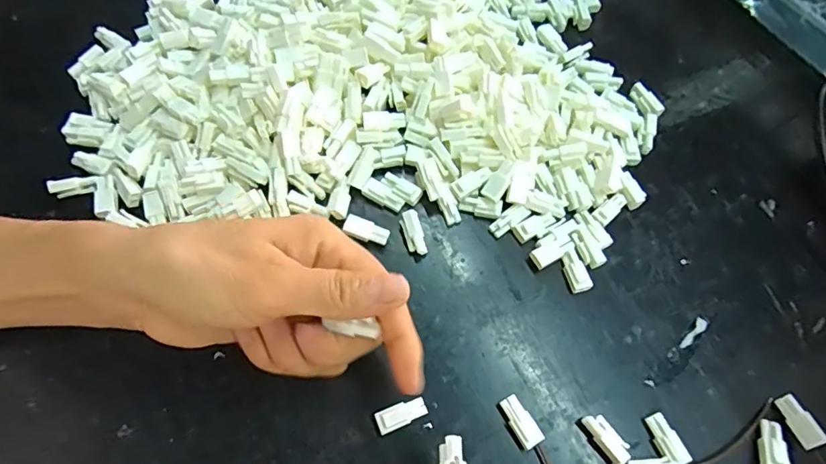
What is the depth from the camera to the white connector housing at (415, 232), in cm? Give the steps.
Edges: (407, 210), (421, 255)
Real size across the view ≈ 2.7 cm
Apparent size = sqrt((421 - 407)^2 + (255 - 210)^2) = 47 px
Focal length ≈ 520 px
Depth = focal length * real size / apparent size = 520 * 2.7 / 47 = 29.9 cm
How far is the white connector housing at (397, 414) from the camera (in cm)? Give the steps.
Edges: (376, 425), (424, 404)
Real size across the view ≈ 2.6 cm
Apparent size = sqrt((424 - 376)^2 + (425 - 404)^2) = 52 px
Depth = focal length * real size / apparent size = 520 * 2.6 / 52 = 26.0 cm
